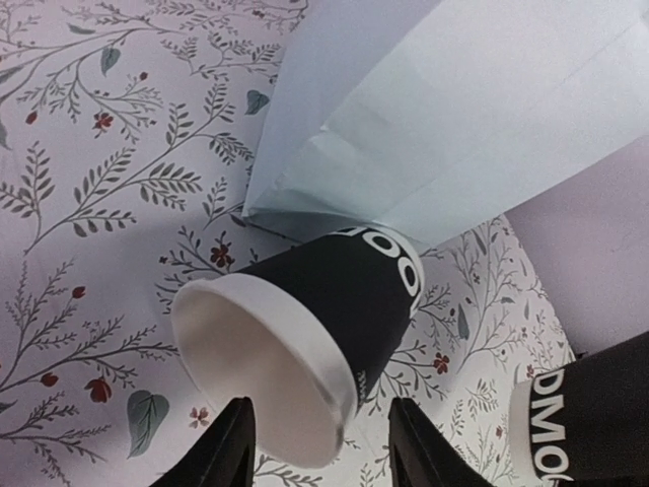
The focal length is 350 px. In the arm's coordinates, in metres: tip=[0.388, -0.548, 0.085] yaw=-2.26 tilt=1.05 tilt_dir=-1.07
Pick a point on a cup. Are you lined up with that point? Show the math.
Cup: pixel (296, 332)
Going straight down, the gripper lands at: (322, 413)
Error right in the picture ≈ -0.011 m
Error up in the picture ≈ 0.023 m
Picture right, in the arm's axes = (cos(yaw), sin(yaw)) = (cos(-2.26), sin(-2.26)) = (-0.636, -0.772)
Picture up, in the arm's axes = (-sin(yaw), cos(yaw)) = (0.772, -0.636)
Move = error right × picture right + error up × picture up = -0.011 × (-0.636, -0.772) + 0.023 × (0.772, -0.636) = (0.025, -0.006) m
New position = tip + move = (0.388, -0.548) + (0.025, -0.006) = (0.413, -0.554) m
Length of the move = √(0.025² + (-0.006)²) = 0.026 m
Lined up (within 0.02 m)? 0.026 ≥ 0.02, so no
